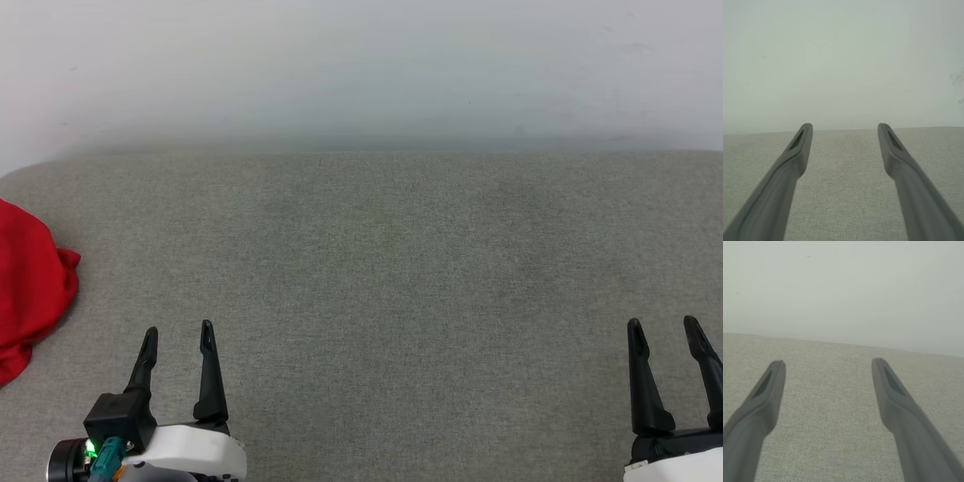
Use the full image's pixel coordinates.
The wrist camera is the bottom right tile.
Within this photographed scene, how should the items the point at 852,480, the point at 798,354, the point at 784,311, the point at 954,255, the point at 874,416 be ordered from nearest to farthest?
1. the point at 852,480
2. the point at 874,416
3. the point at 798,354
4. the point at 954,255
5. the point at 784,311

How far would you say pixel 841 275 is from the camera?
23.15 inches

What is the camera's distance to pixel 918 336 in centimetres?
66.8

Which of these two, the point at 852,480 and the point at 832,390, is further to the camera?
the point at 832,390

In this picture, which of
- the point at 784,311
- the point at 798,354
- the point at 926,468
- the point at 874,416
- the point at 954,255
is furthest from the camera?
the point at 784,311

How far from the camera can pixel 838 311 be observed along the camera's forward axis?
2.094 ft

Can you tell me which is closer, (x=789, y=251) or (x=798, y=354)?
(x=798, y=354)

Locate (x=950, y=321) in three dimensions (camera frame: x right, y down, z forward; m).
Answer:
(0.318, -0.119, 0.641)

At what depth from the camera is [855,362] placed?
0.411 metres

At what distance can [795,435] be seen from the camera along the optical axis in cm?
25.4

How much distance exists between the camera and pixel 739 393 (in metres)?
0.304

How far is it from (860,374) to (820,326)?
1.088 ft

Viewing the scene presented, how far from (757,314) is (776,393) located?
63.5 cm

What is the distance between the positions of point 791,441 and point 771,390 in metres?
0.183

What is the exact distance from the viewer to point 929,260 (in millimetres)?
560

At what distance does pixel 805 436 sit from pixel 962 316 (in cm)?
58.4

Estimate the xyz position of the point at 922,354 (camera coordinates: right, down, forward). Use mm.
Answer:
(174, -15, 483)

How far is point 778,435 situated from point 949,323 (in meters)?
0.588

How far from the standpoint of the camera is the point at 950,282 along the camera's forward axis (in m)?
0.585

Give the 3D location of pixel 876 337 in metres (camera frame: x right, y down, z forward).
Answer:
(0.102, -0.074, 0.676)

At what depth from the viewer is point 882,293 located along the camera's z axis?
60.8 centimetres

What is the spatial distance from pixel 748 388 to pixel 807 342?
19.3cm

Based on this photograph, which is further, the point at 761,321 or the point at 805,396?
the point at 761,321
